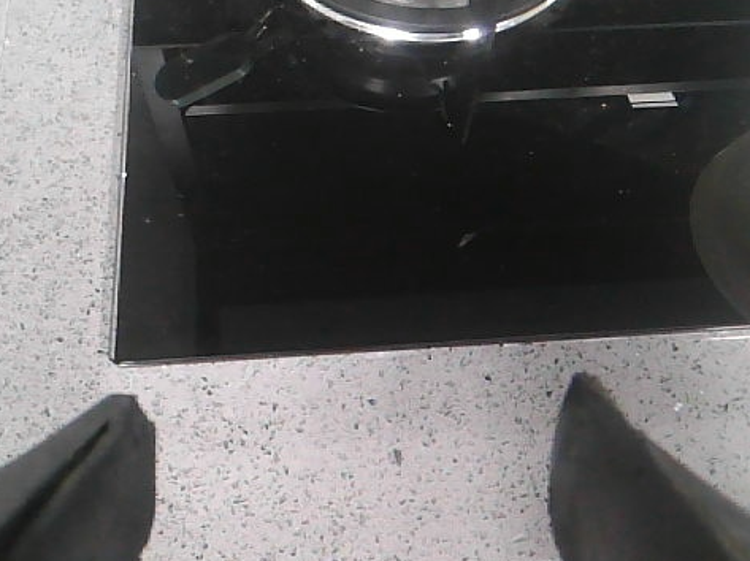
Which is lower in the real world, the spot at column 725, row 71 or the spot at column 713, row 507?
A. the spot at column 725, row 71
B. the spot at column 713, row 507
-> A
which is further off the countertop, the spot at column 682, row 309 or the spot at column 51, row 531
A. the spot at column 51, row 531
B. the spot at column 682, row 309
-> A
